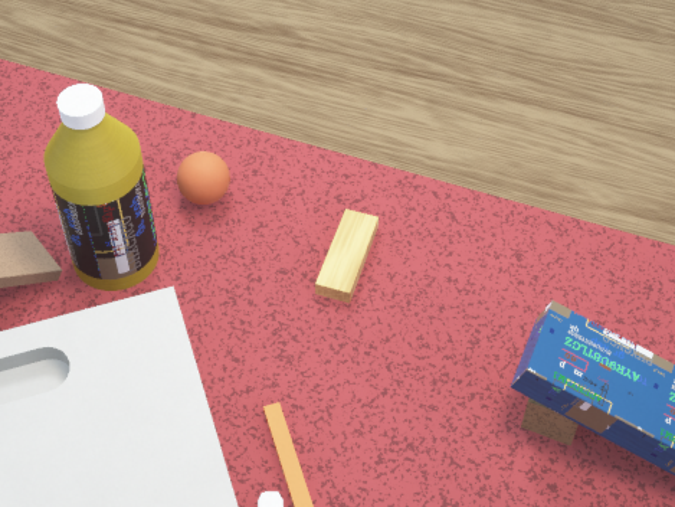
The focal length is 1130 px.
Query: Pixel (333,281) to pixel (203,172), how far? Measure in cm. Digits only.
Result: 13.5
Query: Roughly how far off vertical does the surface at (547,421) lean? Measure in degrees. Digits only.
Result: 0
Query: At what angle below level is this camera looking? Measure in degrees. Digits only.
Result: 54
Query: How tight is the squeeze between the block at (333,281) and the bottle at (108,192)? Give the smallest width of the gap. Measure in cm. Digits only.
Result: 12.7
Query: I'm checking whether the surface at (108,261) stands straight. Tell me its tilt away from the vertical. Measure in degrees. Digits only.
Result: 0
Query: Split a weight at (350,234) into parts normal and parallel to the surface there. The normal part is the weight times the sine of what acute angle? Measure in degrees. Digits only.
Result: 90
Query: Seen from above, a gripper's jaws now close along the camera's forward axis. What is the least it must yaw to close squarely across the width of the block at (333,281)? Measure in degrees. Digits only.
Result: 72
